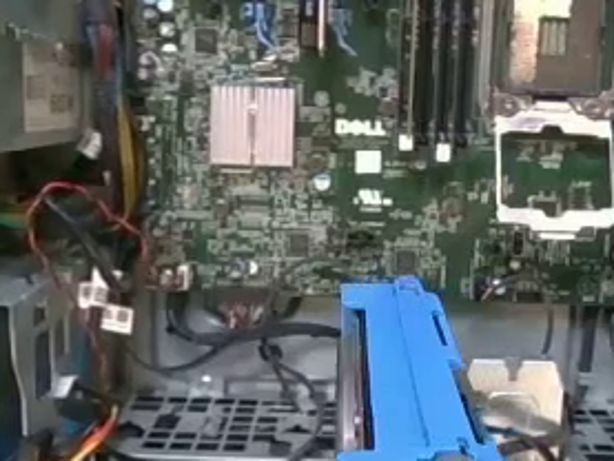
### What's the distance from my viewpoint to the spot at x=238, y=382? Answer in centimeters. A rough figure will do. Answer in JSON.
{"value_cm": 51}

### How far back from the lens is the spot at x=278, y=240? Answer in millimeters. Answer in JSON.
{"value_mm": 489}

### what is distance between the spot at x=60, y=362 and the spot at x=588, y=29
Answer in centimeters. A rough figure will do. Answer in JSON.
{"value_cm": 32}

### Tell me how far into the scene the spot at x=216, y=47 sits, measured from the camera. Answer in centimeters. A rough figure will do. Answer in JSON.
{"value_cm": 47}

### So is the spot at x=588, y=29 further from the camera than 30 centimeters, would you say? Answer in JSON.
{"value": true}

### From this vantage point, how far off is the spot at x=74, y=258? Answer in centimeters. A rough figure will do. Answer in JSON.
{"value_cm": 43}

